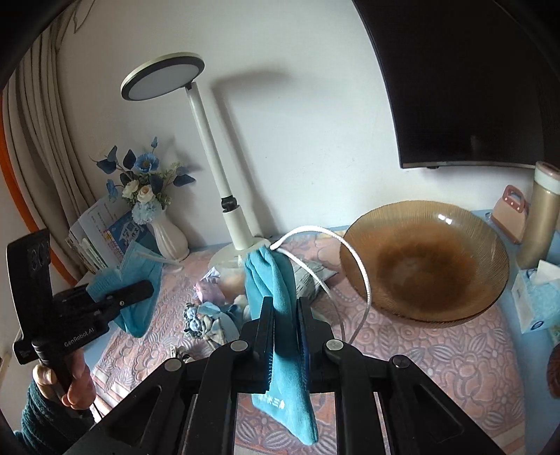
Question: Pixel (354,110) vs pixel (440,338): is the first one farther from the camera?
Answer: Yes

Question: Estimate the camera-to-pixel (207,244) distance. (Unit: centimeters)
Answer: About 64.8 centimetres

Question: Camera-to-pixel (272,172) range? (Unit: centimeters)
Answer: About 46.9 centimetres

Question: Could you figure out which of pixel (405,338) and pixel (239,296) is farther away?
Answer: Pixel (239,296)

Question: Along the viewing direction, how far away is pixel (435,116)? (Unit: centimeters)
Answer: About 23.1 centimetres

